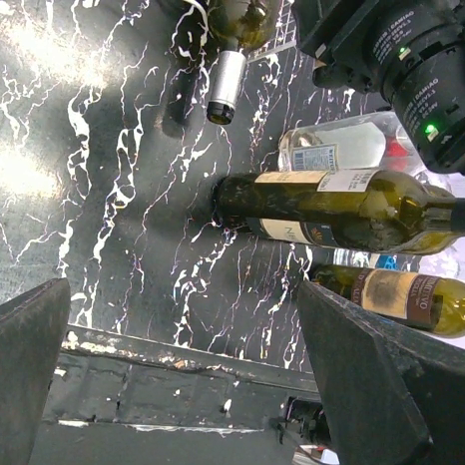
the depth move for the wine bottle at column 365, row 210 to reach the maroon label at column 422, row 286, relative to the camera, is farther
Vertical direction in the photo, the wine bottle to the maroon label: down.
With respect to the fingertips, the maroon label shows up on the right side of the frame.
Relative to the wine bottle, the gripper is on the left.
